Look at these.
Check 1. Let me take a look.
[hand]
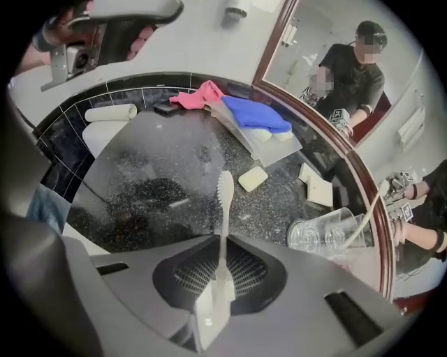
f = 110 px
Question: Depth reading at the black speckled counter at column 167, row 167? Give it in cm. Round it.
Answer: The black speckled counter at column 167, row 167 lies at roughly 17 cm from the camera.

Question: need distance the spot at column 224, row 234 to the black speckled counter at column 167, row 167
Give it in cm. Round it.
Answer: The Euclidean distance from the spot at column 224, row 234 to the black speckled counter at column 167, row 167 measures 15 cm.

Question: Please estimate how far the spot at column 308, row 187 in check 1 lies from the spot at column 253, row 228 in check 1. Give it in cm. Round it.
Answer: The 3D distance between the spot at column 308, row 187 in check 1 and the spot at column 253, row 228 in check 1 comes to 18 cm.

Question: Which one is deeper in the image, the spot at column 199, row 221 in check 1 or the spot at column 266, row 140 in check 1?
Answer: Comparing how far the spot at column 266, row 140 in check 1 and the spot at column 199, row 221 in check 1 are from the camera, the farther is the spot at column 266, row 140 in check 1.

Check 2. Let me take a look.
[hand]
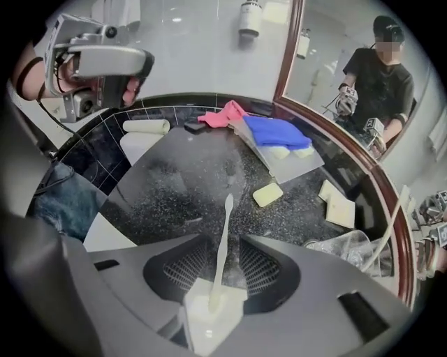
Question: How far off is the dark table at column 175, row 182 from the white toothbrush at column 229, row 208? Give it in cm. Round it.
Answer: Measured point to point, the white toothbrush at column 229, row 208 and the dark table at column 175, row 182 are 12 cm apart.

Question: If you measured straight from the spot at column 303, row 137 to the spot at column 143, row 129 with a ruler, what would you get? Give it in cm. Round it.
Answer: The distance of the spot at column 303, row 137 from the spot at column 143, row 129 is about 79 cm.

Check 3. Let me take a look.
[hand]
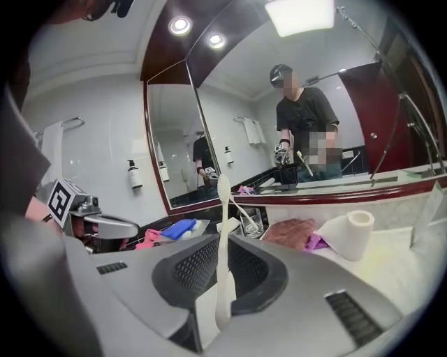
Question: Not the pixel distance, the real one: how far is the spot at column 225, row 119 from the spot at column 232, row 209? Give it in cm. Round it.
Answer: Straight-line distance, the spot at column 225, row 119 to the spot at column 232, row 209: 100 cm.

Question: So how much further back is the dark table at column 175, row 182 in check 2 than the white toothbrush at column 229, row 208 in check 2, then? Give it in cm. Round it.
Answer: The additional distance from the camera to the dark table at column 175, row 182 in check 2, beyond the white toothbrush at column 229, row 208 in check 2, is 3 cm.

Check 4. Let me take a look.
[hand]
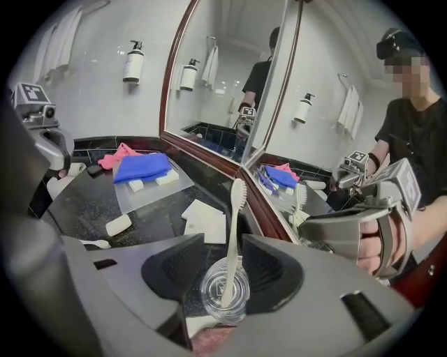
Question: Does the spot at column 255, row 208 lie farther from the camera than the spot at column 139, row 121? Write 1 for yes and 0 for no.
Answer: 0

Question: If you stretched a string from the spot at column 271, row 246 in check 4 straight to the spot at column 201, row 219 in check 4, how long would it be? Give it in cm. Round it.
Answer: The vector from the spot at column 271, row 246 in check 4 to the spot at column 201, row 219 in check 4 has a length of 18 cm.

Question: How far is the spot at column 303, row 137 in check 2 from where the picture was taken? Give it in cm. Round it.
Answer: The spot at column 303, row 137 in check 2 sits 22 cm from the camera.

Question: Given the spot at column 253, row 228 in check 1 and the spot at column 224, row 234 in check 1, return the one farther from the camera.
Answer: Of the spot at column 253, row 228 in check 1 and the spot at column 224, row 234 in check 1, the more distant from the viewpoint is the spot at column 253, row 228 in check 1.

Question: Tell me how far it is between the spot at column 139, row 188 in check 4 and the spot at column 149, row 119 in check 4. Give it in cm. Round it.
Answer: Between the spot at column 139, row 188 in check 4 and the spot at column 149, row 119 in check 4, the distance is 32 cm.

